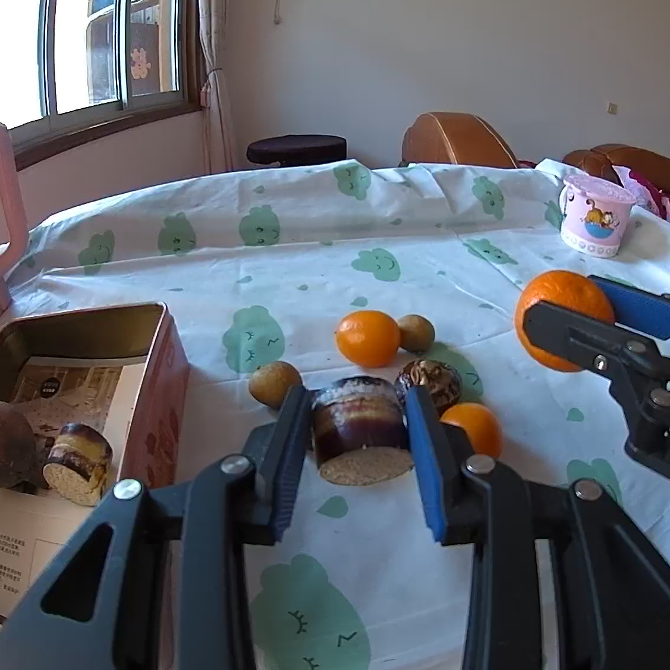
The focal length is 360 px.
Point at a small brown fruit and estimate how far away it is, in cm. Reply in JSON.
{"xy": [274, 378], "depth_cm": 18.6}
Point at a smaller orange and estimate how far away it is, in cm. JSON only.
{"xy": [469, 416], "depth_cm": 15.9}
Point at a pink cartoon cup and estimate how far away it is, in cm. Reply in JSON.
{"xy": [594, 207], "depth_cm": 35.7}
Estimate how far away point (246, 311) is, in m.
0.268
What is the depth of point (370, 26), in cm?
187.6
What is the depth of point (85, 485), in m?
0.116
